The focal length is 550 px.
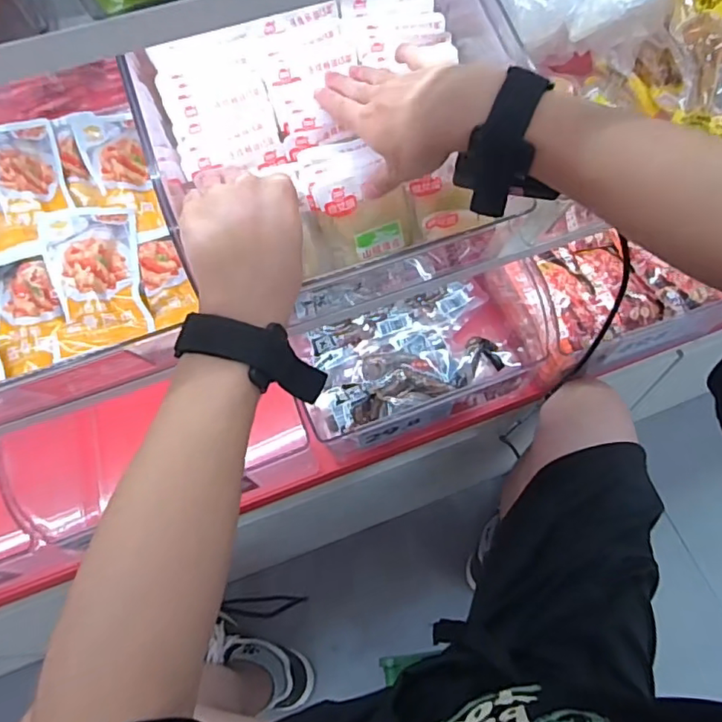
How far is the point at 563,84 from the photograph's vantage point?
1.507 feet

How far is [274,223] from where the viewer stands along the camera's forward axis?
326 mm

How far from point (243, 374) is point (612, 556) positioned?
15.57 inches

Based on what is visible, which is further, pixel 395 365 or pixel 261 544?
pixel 261 544

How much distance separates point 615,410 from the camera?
0.555 meters

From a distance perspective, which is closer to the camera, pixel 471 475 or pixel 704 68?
pixel 704 68

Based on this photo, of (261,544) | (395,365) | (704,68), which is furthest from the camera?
(261,544)

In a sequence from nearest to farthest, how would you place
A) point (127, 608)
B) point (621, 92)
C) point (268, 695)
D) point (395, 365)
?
point (127, 608) → point (621, 92) → point (395, 365) → point (268, 695)

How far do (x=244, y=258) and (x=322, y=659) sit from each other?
74.5cm

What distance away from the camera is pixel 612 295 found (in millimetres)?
576

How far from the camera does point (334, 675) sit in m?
0.842

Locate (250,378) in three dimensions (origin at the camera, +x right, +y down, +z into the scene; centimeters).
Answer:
(-5.8, 0.9, 29.9)

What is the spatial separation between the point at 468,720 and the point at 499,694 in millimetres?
38

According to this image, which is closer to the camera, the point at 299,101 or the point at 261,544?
the point at 299,101

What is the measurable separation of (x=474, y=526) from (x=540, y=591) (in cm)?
38.5

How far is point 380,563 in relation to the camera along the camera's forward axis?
0.875 m

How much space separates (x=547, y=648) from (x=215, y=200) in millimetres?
476

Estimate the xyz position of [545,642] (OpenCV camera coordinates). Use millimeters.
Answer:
(172, 258, 506)

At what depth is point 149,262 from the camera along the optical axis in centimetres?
45.0

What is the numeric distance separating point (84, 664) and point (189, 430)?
10.4cm

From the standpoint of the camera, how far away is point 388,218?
0.430 meters

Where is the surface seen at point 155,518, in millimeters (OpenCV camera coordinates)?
(-95, 73, 267)

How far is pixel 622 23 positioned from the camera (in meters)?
0.454
